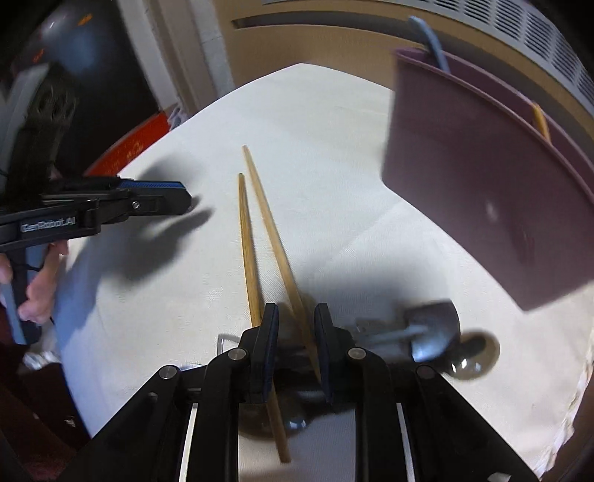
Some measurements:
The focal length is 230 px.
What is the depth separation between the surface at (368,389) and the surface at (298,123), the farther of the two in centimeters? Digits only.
14.9
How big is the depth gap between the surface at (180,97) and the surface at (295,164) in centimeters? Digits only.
30.1
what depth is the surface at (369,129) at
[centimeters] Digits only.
19.7
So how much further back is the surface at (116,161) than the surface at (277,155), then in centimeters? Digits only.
97.3
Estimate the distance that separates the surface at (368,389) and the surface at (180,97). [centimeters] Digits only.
73.4
